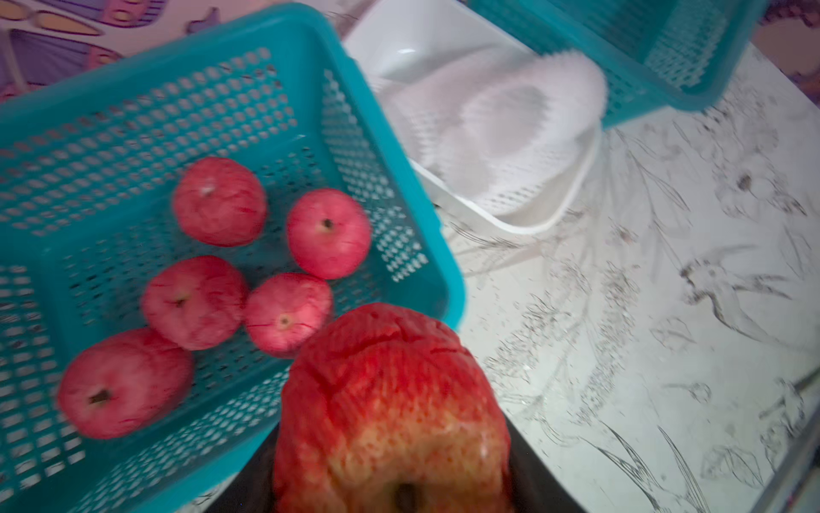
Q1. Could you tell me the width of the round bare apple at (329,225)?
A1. A gripper closing on the round bare apple at (329,225) needs an opening of about 6.5cm.

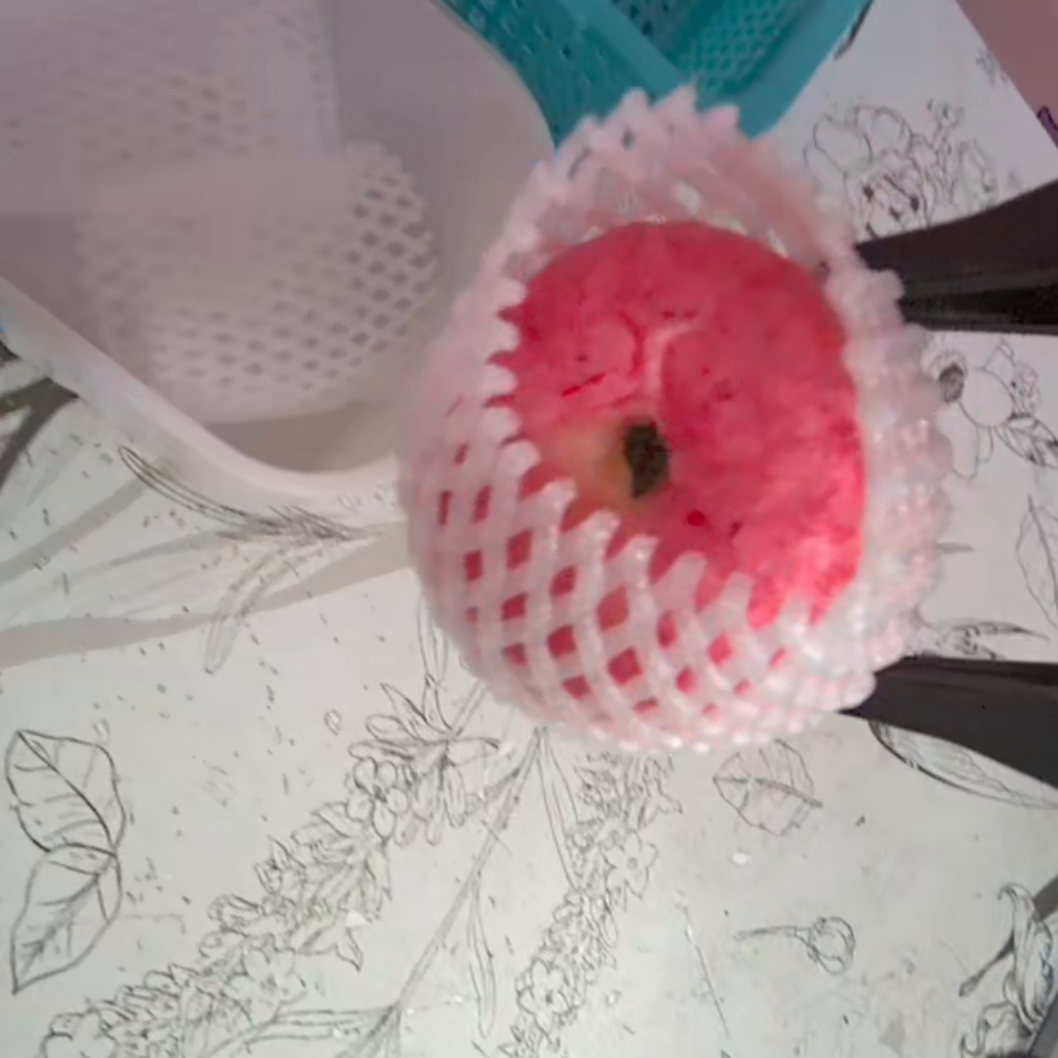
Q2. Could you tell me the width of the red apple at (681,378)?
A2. A gripper closing on the red apple at (681,378) needs an opening of about 4.1cm.

